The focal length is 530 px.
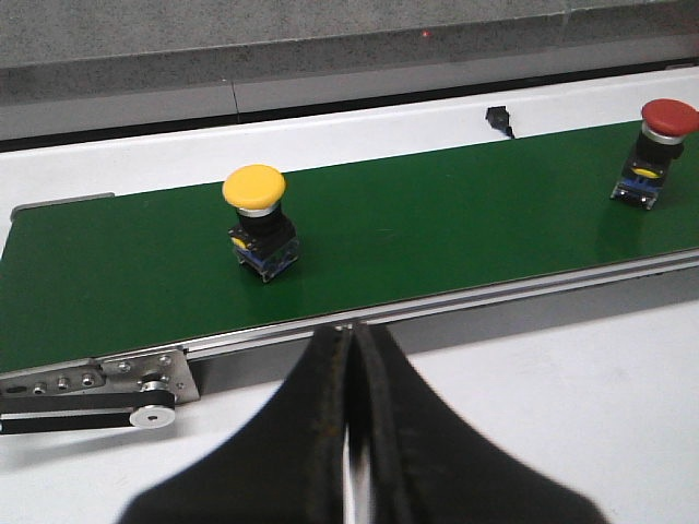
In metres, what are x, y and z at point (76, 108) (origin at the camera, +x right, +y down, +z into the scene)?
(-0.287, -0.136, 0.566)

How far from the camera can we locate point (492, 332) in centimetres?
42.0

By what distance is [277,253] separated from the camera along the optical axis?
0.354 metres

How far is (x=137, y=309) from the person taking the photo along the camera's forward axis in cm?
35.5

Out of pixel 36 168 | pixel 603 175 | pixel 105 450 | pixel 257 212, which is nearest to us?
pixel 257 212

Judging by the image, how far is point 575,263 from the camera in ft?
1.232

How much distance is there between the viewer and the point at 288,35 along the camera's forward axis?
55.0cm

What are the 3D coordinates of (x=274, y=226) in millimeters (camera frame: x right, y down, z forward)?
(-48, -7, 342)

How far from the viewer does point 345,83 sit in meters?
0.609

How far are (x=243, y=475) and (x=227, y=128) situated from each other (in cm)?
57.7

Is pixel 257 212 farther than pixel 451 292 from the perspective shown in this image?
No

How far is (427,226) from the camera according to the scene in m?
0.403

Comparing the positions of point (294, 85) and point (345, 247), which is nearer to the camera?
point (345, 247)

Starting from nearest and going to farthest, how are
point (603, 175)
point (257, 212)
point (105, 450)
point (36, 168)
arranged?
point (257, 212), point (105, 450), point (603, 175), point (36, 168)

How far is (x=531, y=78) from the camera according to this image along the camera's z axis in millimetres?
651

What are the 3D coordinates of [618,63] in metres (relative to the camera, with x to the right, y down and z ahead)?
(0.328, -0.213, 0.660)

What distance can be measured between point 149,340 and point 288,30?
1.183ft

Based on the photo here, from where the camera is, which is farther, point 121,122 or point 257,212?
point 121,122

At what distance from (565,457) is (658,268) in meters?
0.151

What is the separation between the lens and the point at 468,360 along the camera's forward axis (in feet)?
1.326

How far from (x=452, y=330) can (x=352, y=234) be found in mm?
112

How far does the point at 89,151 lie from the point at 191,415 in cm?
34.0

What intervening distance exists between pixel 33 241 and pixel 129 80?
0.220 m
